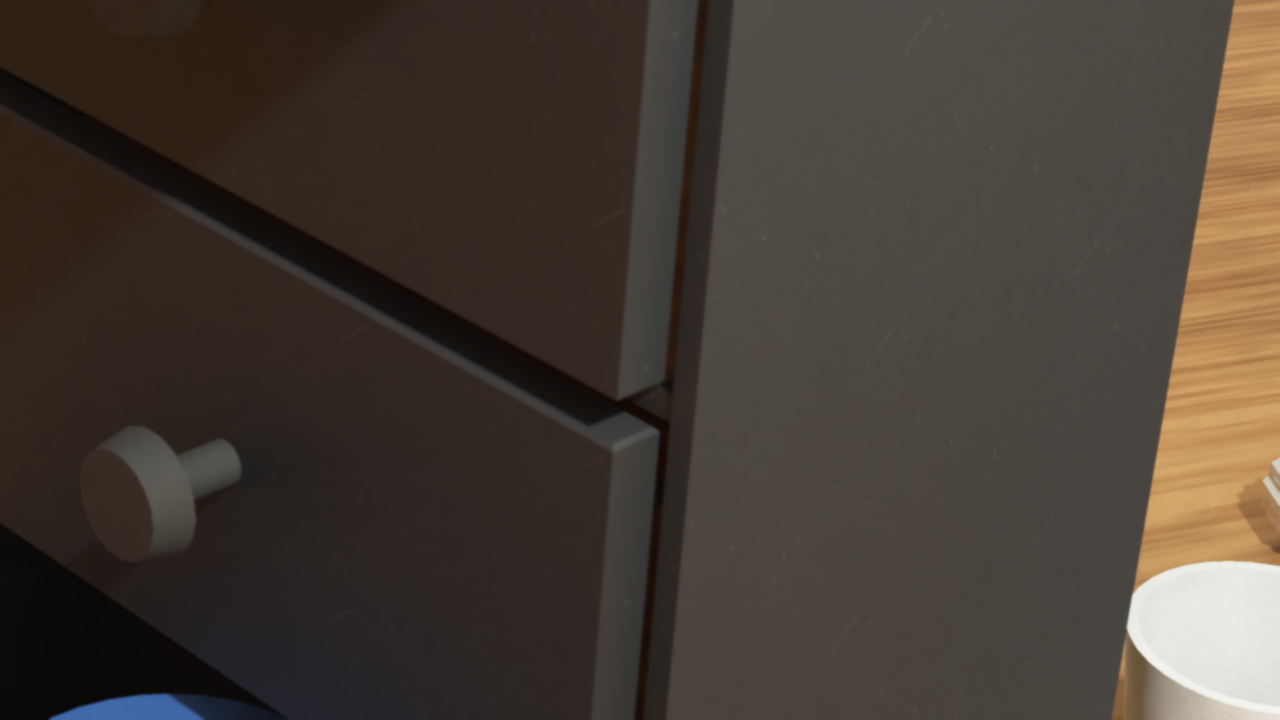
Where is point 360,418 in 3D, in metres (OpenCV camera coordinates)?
(-0.054, 0.011, 0.637)

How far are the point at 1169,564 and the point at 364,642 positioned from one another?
40.8 centimetres

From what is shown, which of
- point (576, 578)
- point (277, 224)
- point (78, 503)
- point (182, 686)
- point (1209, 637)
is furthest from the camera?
point (1209, 637)

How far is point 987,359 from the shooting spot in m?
0.650

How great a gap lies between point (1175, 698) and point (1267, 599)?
0.062m

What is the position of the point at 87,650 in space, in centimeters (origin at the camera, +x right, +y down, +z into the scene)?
(-13.6, 7.1, 80.9)

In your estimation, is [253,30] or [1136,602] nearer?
[253,30]

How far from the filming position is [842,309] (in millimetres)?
607

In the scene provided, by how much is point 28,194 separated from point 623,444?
17.4 cm

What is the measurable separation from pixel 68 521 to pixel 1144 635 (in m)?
0.276

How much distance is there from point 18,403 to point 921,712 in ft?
0.688

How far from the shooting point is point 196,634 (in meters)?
0.701

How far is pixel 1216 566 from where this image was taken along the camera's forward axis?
2.756ft

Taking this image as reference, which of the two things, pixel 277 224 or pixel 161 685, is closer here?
pixel 277 224

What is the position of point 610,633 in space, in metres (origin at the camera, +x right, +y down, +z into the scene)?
(-0.005, 0.051, 0.608)

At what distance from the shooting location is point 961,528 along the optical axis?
0.668m

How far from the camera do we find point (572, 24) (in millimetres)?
561

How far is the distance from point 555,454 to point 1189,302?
0.605m

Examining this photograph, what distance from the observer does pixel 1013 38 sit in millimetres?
614

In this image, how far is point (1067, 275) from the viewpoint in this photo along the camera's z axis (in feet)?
2.166

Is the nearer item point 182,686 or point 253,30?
point 253,30

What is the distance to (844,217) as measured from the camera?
59.6 centimetres

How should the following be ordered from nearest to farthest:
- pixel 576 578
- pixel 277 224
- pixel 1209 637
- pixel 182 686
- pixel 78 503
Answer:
pixel 576 578
pixel 277 224
pixel 78 503
pixel 182 686
pixel 1209 637
